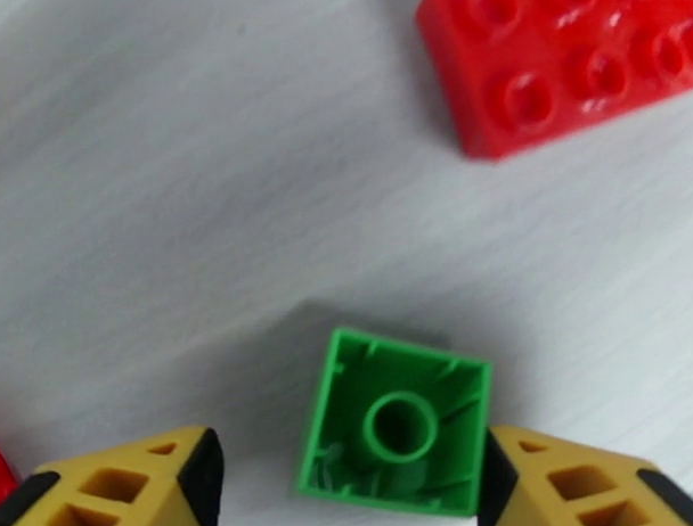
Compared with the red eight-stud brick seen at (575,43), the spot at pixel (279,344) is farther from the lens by 28 mm.
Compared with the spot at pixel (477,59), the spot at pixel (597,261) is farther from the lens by 25 mm.
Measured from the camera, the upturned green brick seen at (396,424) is 84 mm away.
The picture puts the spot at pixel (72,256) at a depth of 88 mm.
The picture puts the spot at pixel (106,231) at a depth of 87 mm.
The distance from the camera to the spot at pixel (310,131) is 85 mm.
